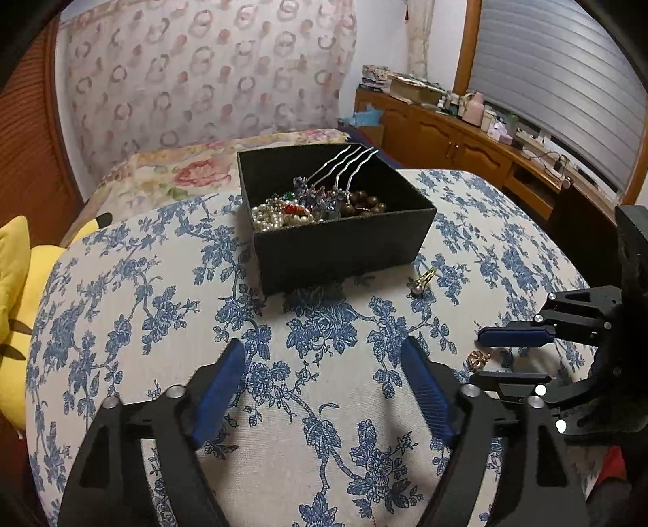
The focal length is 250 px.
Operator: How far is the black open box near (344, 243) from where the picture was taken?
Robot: ~16 centimetres
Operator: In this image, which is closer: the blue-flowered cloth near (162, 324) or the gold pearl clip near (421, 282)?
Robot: the blue-flowered cloth
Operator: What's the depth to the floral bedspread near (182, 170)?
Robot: ~90 centimetres
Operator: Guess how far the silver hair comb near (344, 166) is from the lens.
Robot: ~23 centimetres
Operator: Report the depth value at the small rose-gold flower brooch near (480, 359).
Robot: ~15 centimetres
